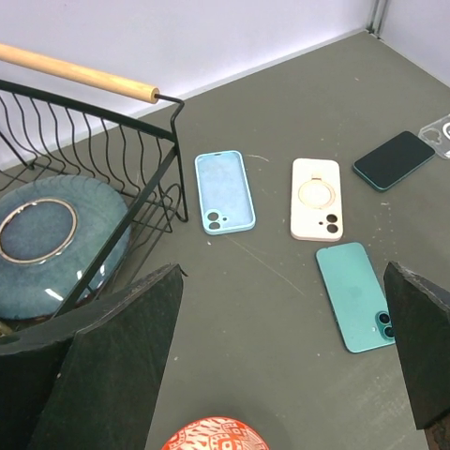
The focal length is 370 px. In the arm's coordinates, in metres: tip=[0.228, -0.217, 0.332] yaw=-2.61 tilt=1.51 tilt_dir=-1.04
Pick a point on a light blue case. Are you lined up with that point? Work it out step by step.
Light blue case: pixel (223, 189)
Spot straight below the gripper: (271, 412)
Gap right in the image ~ -0.080 m
Gap up in the image ~ 0.309 m
Image right, in the arm's axes = (cos(yaw), sin(yaw)) = (cos(-2.61), sin(-2.61)) = (-0.862, -0.507)
Image up, in the arm's axes = (-sin(yaw), cos(yaw)) = (0.507, -0.862)
Move = gap right * image right + gap up * image up = -0.080 * (-0.862, -0.507) + 0.309 * (0.507, -0.862) = (0.226, -0.226) m
Goal = tip + move = (0.228, -0.217) + (0.226, -0.226) = (0.454, -0.443) m
Distance to move = sqrt(0.226**2 + (-0.226)**2) = 0.320 m
Lined up (within 0.02 m)? 0.320 >= 0.02, so no
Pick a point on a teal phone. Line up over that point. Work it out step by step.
Teal phone: pixel (354, 291)
Spot straight below the gripper: (271, 412)
Gap right in the image ~ 0.107 m
Gap up in the image ~ 0.145 m
Image right, in the arm's axes = (cos(yaw), sin(yaw)) = (cos(-2.61), sin(-2.61)) = (-0.862, -0.507)
Image up, in the arm's axes = (-sin(yaw), cos(yaw)) = (0.507, -0.862)
Move = gap right * image right + gap up * image up = 0.107 * (-0.862, -0.507) + 0.145 * (0.507, -0.862) = (-0.019, -0.179) m
Goal = tip + move = (0.228, -0.217) + (-0.019, -0.179) = (0.209, -0.396) m
Distance to move = sqrt((-0.019)**2 + (-0.179)**2) = 0.180 m
Lined up before moving (within 0.02 m)? 0.180 >= 0.02, so no
